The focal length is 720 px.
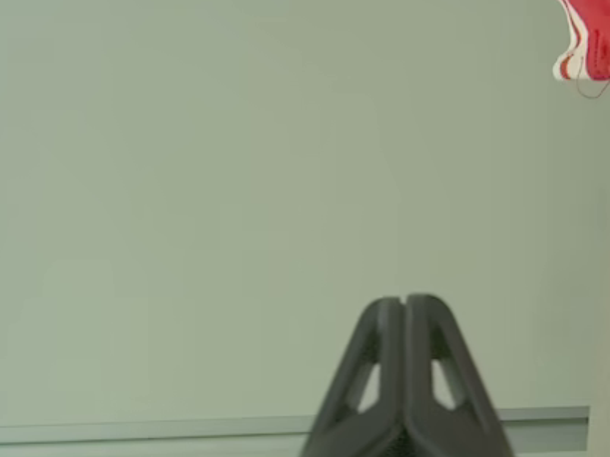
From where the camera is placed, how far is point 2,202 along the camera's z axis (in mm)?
550

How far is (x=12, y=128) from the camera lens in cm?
52.5

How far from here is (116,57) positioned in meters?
0.499

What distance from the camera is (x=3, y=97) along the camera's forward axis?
20.37 inches
